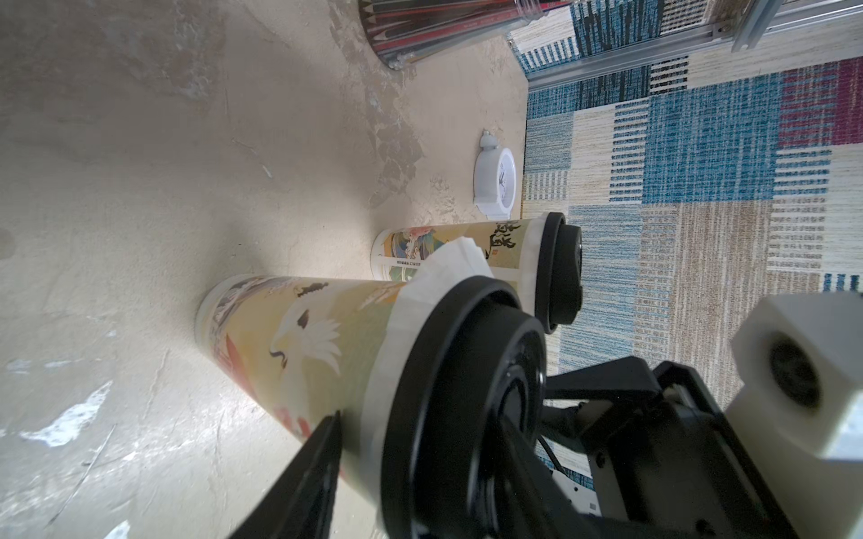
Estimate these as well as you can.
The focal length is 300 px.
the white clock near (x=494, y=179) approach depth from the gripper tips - 418 mm
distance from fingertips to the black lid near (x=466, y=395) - 28 mm
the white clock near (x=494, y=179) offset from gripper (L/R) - right by 122 mm
